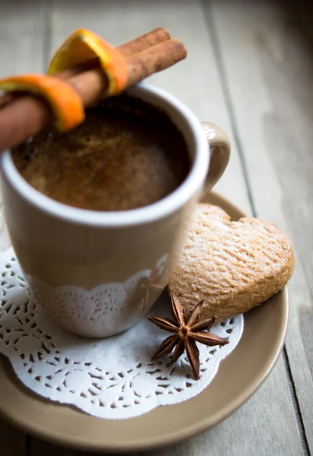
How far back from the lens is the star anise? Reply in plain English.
I'd estimate 28.8 cm.

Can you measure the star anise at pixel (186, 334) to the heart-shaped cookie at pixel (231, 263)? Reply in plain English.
It comes to 3.5 cm.

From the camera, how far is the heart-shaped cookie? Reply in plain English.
30.2 cm, roughly.

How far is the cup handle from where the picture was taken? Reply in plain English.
Estimated at 29.1 cm.

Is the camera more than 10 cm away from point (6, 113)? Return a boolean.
True

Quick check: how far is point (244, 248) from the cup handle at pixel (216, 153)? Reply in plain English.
Roughly 4.1 cm.

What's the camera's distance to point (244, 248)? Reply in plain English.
Roughly 30.8 cm from the viewpoint.

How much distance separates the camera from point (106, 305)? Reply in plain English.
Approximately 27.6 cm.

